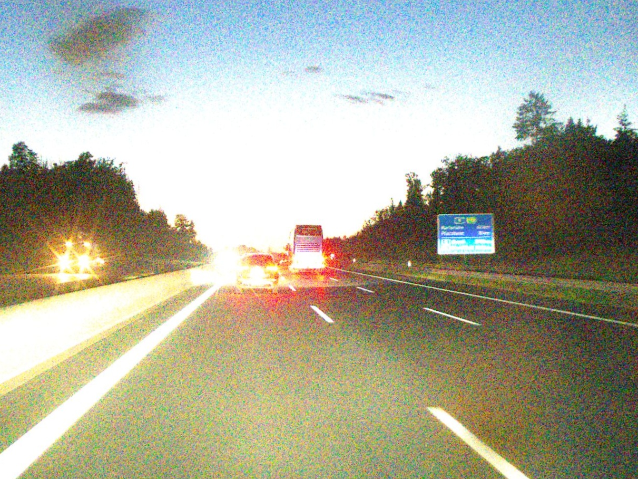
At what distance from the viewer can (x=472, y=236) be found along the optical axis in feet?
223

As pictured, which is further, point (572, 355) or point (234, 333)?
point (234, 333)

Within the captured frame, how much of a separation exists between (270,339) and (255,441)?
346 inches

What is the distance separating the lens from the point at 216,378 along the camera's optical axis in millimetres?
10922

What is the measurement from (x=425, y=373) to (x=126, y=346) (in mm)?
5303

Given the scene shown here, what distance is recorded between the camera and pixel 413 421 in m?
8.23

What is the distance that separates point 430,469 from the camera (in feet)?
20.9

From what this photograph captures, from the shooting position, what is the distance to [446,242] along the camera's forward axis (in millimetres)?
67768

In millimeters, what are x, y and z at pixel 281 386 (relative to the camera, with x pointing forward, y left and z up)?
(10252, 460, -1693)

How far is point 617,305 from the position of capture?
2947 centimetres

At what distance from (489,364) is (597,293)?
23.6m

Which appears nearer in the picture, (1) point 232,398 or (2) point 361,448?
(2) point 361,448

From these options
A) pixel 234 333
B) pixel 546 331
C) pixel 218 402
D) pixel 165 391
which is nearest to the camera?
pixel 218 402

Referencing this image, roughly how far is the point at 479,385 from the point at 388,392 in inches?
50.5

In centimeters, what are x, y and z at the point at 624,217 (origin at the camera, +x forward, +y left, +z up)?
(5777, -2022, 136)

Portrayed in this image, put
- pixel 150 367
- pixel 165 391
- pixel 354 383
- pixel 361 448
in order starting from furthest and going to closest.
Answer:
1. pixel 150 367
2. pixel 354 383
3. pixel 165 391
4. pixel 361 448

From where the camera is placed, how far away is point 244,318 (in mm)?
21155

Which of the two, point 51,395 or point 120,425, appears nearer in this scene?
point 120,425

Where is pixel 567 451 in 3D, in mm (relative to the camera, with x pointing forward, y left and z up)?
(7083, -2033, -1652)

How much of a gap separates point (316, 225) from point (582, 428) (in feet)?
209

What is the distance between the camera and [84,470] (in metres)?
6.05

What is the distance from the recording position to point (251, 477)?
5939mm

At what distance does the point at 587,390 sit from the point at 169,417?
5229 mm
